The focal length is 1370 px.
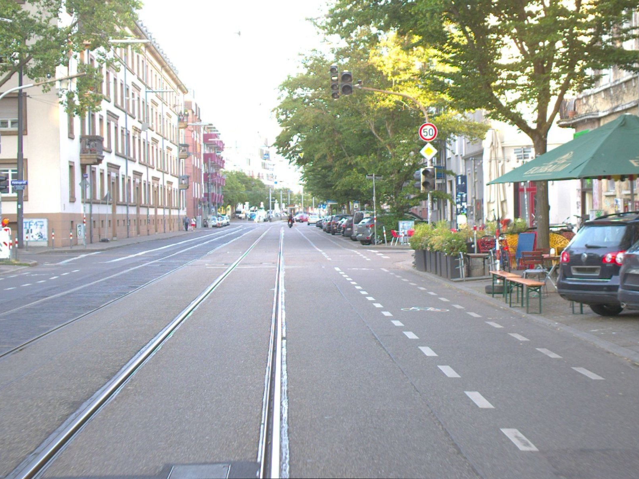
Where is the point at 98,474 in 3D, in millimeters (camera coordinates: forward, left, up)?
(8267, 1334, -1412)

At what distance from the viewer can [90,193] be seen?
234ft

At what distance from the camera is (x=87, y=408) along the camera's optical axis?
36.4ft

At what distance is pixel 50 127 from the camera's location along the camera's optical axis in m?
66.2

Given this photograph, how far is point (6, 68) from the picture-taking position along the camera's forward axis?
55439 mm

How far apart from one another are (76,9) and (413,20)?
38.5 metres

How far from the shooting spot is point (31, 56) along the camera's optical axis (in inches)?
2416

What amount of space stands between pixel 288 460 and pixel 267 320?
11369 millimetres

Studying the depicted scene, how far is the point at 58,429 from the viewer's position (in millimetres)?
9910

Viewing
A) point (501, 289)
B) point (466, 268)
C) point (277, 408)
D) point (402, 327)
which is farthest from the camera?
point (466, 268)

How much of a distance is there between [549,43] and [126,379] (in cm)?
1726

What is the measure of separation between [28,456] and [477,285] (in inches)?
853

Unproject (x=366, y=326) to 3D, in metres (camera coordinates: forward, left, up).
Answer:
(18.99, -0.65, -1.20)

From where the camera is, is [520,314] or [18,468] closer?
[18,468]

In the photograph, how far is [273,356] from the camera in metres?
14.9

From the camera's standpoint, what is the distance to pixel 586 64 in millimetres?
27557

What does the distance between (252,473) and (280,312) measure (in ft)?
44.1

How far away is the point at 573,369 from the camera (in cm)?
1400

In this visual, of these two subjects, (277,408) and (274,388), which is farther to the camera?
(274,388)

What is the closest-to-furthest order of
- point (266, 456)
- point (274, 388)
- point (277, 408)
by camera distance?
point (266, 456) < point (277, 408) < point (274, 388)

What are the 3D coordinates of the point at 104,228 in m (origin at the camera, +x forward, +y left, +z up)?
(76.03, 12.00, 0.62)

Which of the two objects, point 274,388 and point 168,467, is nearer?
point 168,467

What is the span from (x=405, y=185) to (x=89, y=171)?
16775mm
